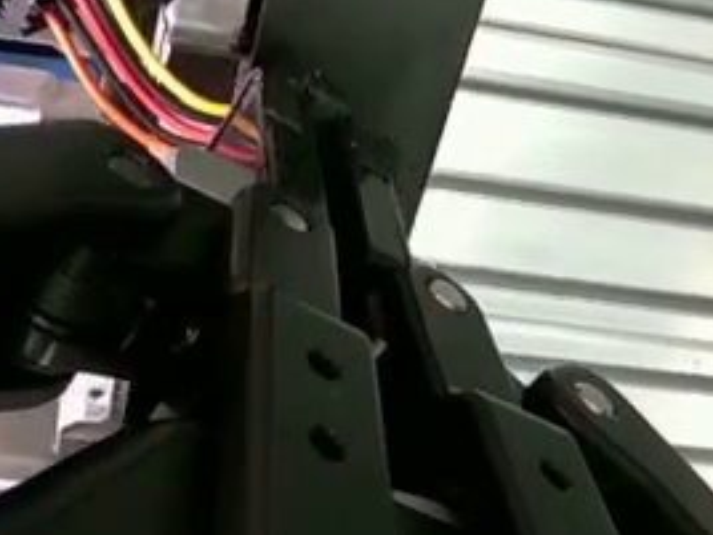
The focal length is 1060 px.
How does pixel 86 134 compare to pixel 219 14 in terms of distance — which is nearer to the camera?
pixel 86 134

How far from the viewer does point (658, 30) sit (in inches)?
14.84

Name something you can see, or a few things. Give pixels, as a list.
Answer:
- power cables (97, 17)

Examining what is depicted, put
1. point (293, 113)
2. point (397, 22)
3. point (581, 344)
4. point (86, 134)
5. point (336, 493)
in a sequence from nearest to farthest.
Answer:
point (336, 493) < point (86, 134) < point (293, 113) < point (397, 22) < point (581, 344)

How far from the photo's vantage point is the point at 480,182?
0.399 meters

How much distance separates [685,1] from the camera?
0.372 m

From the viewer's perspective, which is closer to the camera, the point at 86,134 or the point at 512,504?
the point at 512,504

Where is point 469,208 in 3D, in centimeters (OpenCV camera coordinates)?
(4.2, -2.2, 40.6)

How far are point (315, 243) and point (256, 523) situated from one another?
50 millimetres

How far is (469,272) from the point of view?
1.388ft

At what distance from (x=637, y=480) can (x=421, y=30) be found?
8.8cm

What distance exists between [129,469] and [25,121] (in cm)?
13.3

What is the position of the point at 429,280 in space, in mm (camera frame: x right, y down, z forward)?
(9, 2, 130)

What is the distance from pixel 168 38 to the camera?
0.567 ft

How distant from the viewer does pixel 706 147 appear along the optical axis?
0.408 meters

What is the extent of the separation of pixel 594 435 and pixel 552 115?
28.6 centimetres

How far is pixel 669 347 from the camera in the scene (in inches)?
18.16

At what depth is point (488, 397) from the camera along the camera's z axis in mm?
106
